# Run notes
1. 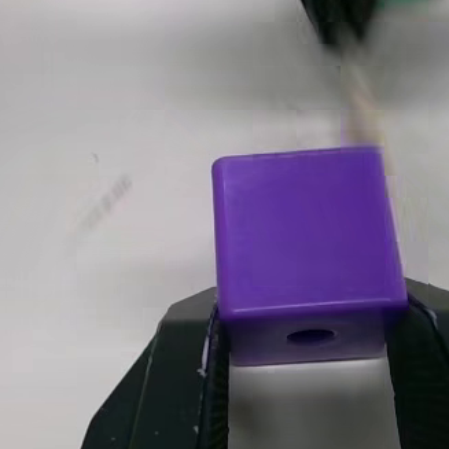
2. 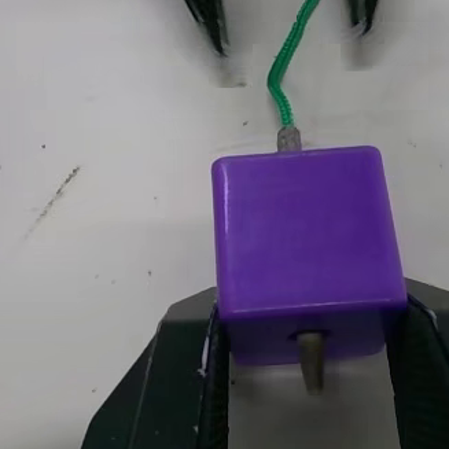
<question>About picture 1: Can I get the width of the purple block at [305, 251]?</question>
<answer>2.7cm</answer>
